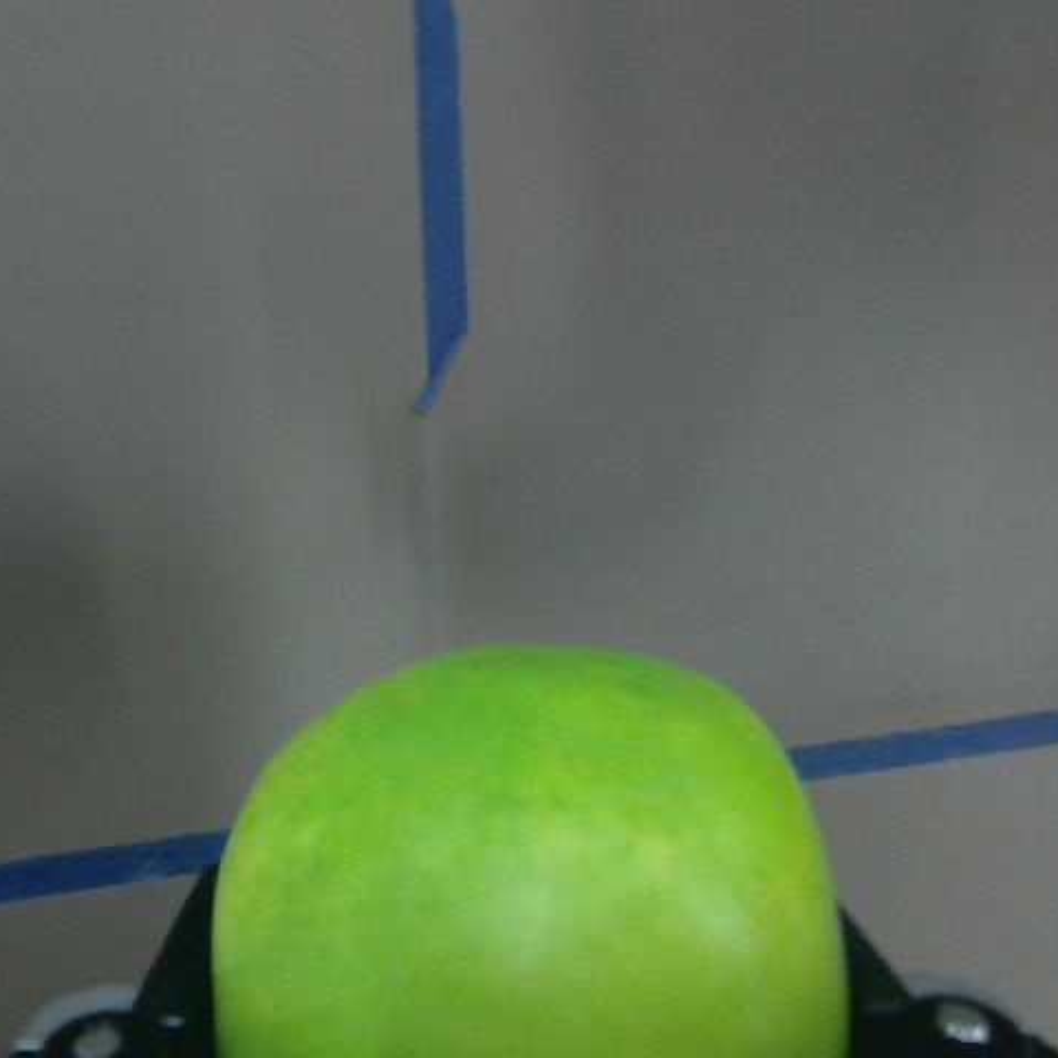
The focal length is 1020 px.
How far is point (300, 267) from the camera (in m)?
0.225
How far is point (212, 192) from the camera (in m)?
0.219
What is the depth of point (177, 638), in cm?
23.3
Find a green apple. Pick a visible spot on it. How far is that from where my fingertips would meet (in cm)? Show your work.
Where the fingertips would meet: pixel (499, 899), depth ≈ 16.0 cm
Green apple: pixel (530, 849), depth ≈ 11.7 cm
Ahead = object depth - fingertip depth = 11.7 - 16.0 = -4.3 cm
Right of the fingertips ≈ 0.0 cm
Down from the fingertips ≈ -2.1 cm
Total distance = √(ahead² + right² + down²) = √((-4.3)² + 0.0² + (-2.1)²) = 4.8 cm
